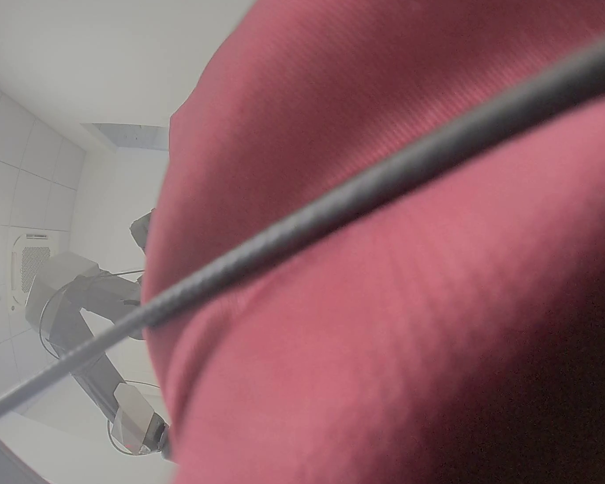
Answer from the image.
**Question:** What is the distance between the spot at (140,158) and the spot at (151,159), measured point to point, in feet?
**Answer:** about 0.5 ft

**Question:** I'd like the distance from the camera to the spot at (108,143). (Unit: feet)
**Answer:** about 8.2 ft

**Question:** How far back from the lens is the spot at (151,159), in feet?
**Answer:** about 9.4 ft

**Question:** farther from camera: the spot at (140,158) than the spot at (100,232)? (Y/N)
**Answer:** Y

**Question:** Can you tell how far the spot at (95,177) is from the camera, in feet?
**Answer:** about 8.0 ft

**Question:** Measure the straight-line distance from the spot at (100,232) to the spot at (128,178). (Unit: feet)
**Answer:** about 2.7 ft

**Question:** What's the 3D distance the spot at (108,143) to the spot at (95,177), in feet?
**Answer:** about 1.7 ft

